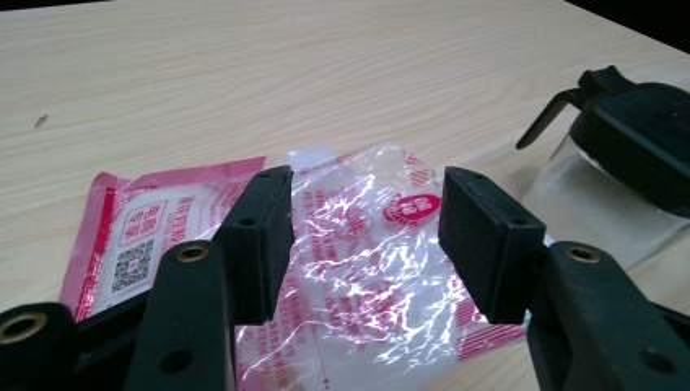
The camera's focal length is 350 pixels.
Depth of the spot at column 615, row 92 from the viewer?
0.189 m.
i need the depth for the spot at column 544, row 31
0.461 m.
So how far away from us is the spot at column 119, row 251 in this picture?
0.174 m.
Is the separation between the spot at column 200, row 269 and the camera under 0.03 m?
No.
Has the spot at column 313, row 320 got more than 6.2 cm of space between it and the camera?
Yes.
